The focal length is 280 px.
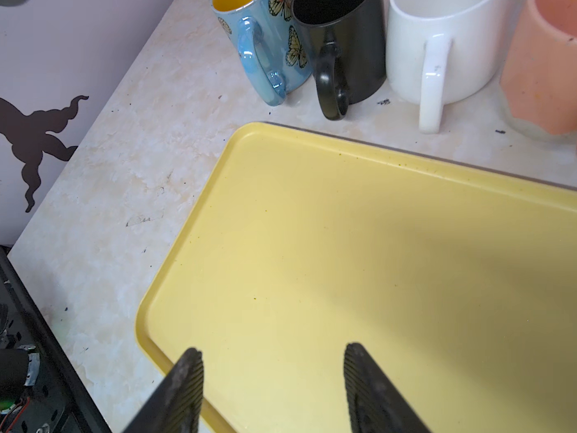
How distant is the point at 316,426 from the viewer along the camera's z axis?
8.62 inches

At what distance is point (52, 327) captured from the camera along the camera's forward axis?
36.8 cm

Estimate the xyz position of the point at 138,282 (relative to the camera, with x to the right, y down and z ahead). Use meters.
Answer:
(-0.188, 0.077, 0.338)

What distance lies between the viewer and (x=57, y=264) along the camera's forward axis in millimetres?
412

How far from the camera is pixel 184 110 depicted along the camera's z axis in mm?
421

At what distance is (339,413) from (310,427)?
0.026 meters

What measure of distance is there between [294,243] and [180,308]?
5.66 inches

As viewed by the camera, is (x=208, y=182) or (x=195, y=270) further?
(x=208, y=182)

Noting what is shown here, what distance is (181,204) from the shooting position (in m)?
0.355

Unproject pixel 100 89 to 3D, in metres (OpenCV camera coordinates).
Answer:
(-0.414, -0.261, 0.571)

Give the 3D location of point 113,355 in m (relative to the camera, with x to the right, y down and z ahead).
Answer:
(-0.203, 0.150, 0.315)

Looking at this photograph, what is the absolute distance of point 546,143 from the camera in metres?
0.225

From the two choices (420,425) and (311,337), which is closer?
(420,425)

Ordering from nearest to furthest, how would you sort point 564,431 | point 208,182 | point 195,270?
point 564,431 < point 195,270 < point 208,182

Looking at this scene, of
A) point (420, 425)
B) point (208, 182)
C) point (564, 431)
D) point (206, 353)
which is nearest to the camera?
point (420, 425)

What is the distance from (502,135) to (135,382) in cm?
41.4

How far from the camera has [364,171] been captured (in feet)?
0.890

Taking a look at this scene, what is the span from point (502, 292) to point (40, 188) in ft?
2.474

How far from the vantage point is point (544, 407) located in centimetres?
17.9

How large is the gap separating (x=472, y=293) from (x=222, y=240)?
0.230 meters

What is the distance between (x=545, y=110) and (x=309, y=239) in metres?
0.192

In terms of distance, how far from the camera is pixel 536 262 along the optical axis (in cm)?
20.2

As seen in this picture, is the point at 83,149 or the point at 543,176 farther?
the point at 83,149
